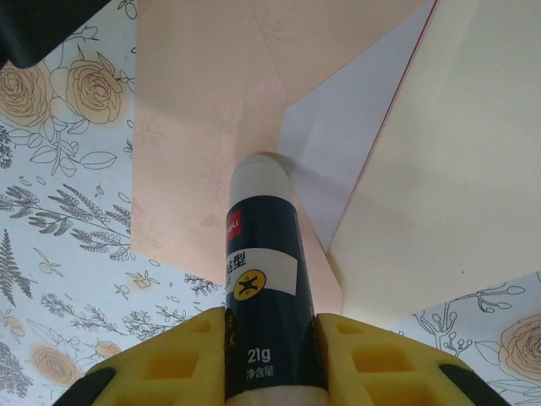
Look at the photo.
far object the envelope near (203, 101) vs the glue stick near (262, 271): The envelope
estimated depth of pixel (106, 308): 19.3 cm
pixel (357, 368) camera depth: 6.8 cm
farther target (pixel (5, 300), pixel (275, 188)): Pixel (5, 300)
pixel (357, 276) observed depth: 14.4 cm
